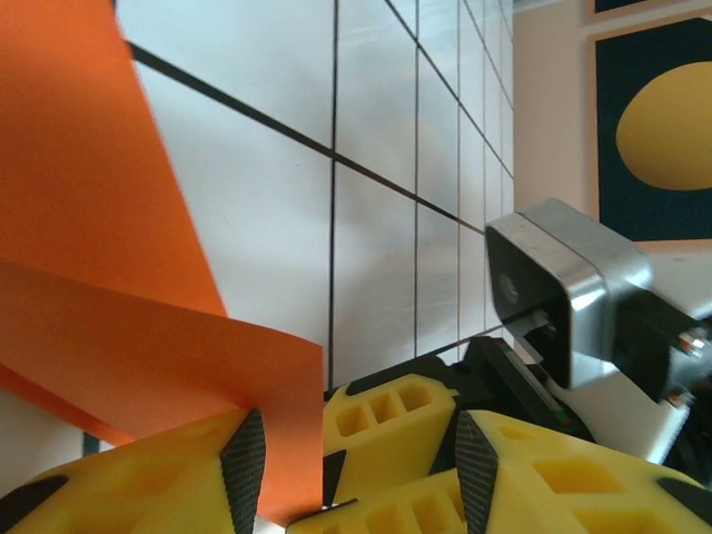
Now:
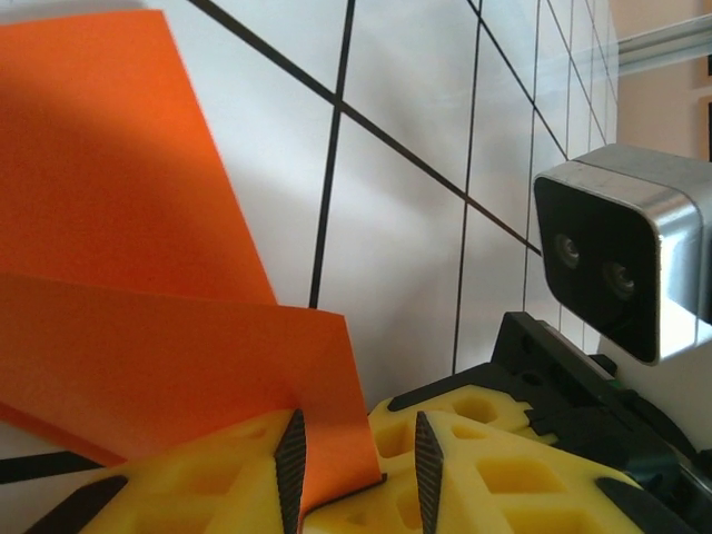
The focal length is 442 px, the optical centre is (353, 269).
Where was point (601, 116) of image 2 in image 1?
[496, 55]
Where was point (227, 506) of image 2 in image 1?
on the gripper
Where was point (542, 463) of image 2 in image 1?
on the gripper
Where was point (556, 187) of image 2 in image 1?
moved
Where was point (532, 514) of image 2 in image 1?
on the gripper
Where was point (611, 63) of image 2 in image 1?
out of view
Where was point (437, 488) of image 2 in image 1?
on the gripper
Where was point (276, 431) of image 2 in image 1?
on the gripper
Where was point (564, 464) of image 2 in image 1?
on the gripper
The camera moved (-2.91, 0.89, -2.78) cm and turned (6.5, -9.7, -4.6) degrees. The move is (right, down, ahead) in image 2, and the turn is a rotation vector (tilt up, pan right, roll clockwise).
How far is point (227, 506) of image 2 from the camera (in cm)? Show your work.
In image 1: it moves with the camera, so can't triangulate
Estimated depth ≈ 5.8 cm
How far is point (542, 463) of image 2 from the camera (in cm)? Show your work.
In image 1: it moves with the camera, so can't triangulate
Estimated depth ≈ 6.9 cm
